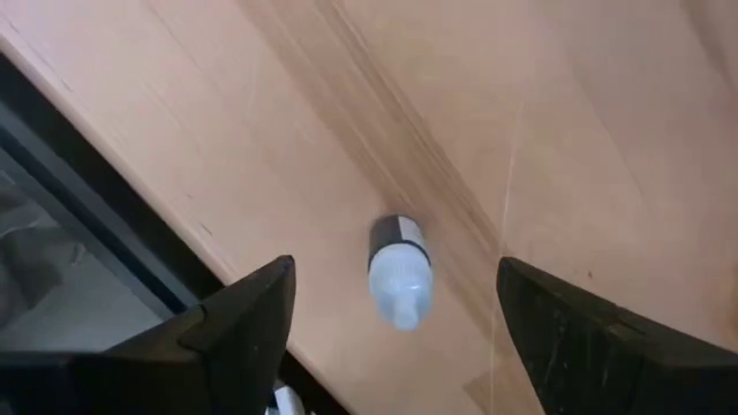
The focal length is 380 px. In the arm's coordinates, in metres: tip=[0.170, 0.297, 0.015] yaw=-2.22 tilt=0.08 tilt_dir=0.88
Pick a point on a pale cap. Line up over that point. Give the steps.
Pale cap: at (399, 269)
Going straight down, the gripper lands at: (403, 271)
Gap right in the picture ≈ -0.002 m
Gap up in the picture ≈ 0.009 m
Picture right, in the arm's axes = (cos(yaw), sin(yaw)) = (cos(-2.22), sin(-2.22)) = (-0.605, -0.797)
Picture up, in the arm's axes = (-sin(yaw), cos(yaw)) = (0.797, -0.605)
Move = gap right × picture right + gap up × picture up = -0.002 × (-0.605, -0.797) + 0.009 × (0.797, -0.605) = (0.008, -0.004) m
Goal = tip + move = (0.170, 0.297) + (0.008, -0.004) = (0.178, 0.293) m
Length of the move = √(0.008² + (-0.004)²) = 0.009 m
Lined up already (within 0.02 m)? 0.009 < 0.02, so yes
